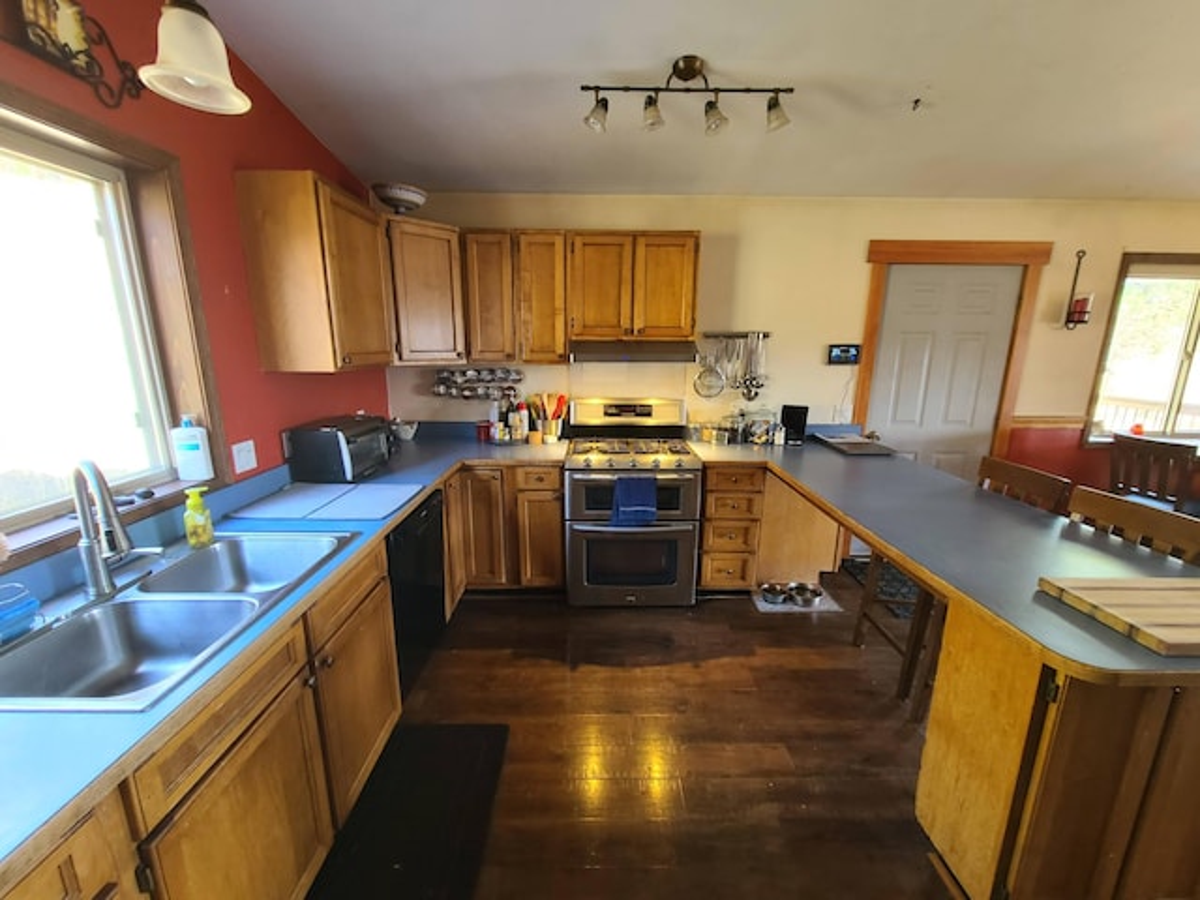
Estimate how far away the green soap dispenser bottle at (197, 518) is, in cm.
154.3
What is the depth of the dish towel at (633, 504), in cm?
271.9
